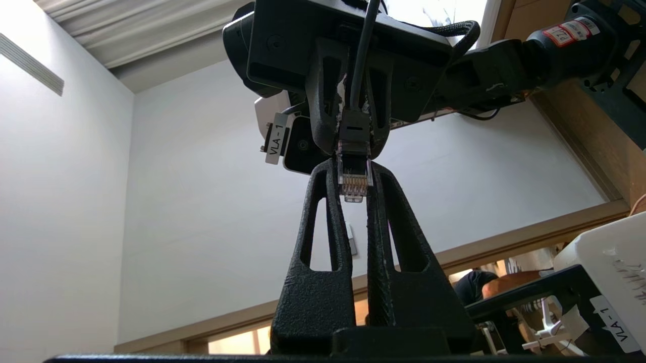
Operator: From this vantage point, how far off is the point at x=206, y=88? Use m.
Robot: approximately 2.358 m
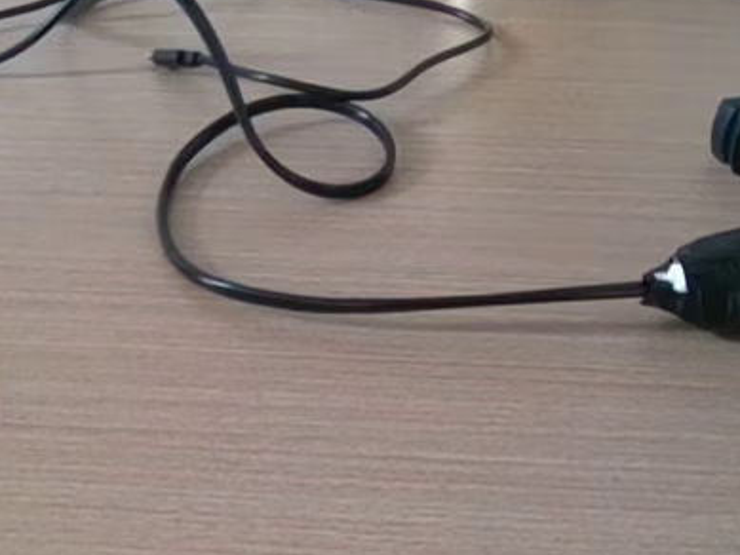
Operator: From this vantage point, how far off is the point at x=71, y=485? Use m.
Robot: approximately 0.269 m
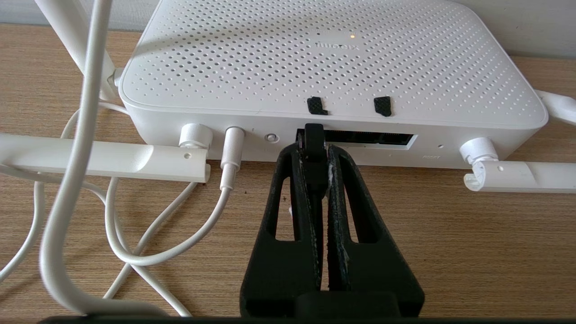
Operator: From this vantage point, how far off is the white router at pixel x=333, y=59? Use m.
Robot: approximately 0.146 m
